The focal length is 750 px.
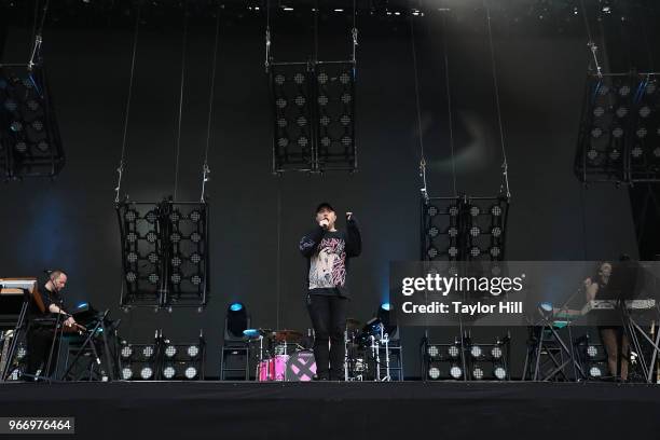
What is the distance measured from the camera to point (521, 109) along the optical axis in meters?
10.5

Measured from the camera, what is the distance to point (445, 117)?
415 inches

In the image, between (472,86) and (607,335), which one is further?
(472,86)

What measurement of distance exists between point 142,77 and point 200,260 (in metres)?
3.18

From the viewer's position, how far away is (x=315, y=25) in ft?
33.4

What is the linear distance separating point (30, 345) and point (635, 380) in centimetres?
523

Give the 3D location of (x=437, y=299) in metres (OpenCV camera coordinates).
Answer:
(1.09, 0.80, 7.55)

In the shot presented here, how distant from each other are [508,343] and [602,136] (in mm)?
2827

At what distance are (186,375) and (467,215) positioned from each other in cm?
391

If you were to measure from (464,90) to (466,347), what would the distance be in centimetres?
379

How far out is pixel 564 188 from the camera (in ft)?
33.4

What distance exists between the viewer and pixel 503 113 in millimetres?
10531

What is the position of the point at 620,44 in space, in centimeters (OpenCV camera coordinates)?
(402, -242, 1032)

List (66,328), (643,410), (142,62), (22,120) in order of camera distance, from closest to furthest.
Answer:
(643,410)
(66,328)
(22,120)
(142,62)

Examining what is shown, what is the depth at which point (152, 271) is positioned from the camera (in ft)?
29.7

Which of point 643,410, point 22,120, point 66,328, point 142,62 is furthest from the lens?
point 142,62

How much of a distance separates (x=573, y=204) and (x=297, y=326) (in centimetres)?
407

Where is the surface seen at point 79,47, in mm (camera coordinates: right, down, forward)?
(-3582, -2458, 10656)

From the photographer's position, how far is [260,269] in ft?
32.6

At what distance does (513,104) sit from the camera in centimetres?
1055

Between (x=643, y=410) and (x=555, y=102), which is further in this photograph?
(x=555, y=102)

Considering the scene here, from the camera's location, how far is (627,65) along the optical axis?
1012cm

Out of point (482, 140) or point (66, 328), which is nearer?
point (66, 328)
